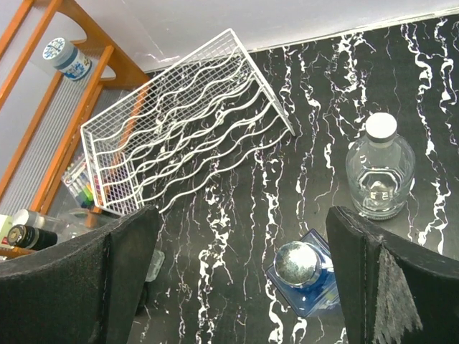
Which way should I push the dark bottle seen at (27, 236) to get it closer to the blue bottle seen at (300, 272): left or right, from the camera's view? right
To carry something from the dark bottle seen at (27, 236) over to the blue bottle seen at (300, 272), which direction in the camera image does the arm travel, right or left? right
